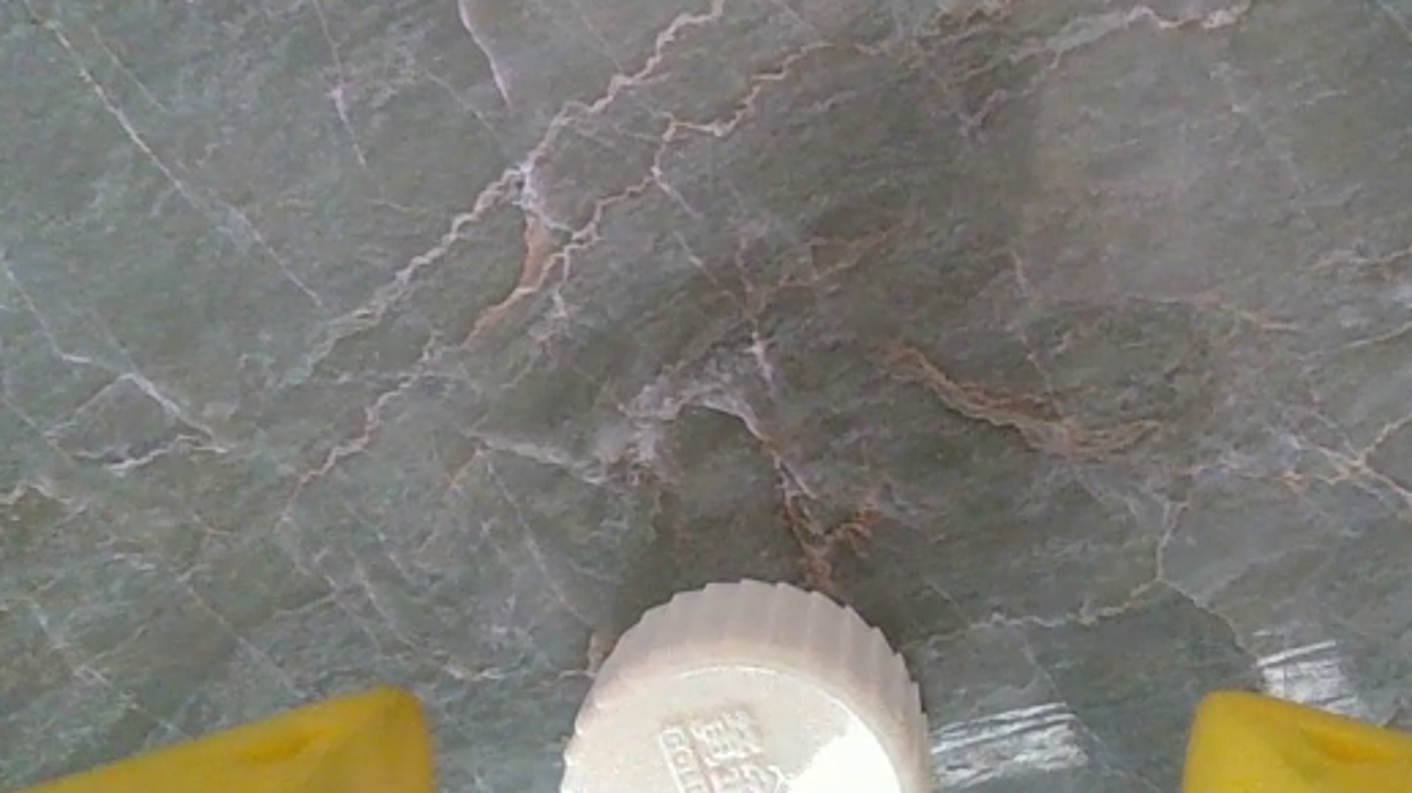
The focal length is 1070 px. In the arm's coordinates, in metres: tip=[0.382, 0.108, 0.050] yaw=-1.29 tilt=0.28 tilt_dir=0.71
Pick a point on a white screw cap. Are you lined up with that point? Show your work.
White screw cap: pixel (748, 769)
Spot straight below the gripper: (830, 636)
Error right in the picture ≈ -0.009 m
Error up in the picture ≈ -0.015 m
Picture right, in the arm's axes = (cos(yaw), sin(yaw)) = (cos(-1.29), sin(-1.29)) = (0.277, -0.961)
Picture up, in the arm's axes = (-sin(yaw), cos(yaw)) = (0.961, 0.277)
Move = error right × picture right + error up × picture up = -0.009 × (0.277, -0.961) + (-0.015) × (0.961, 0.277) = (-0.017, 0.004) m
Target = tip + move = (0.382, 0.108) + (-0.017, 0.004) = (0.365, 0.112) m
Distance to move = √((-0.017)² + 0.004²) = 0.017 m
Lined up (within 0.02 m)? 0.017 < 0.02, so yes
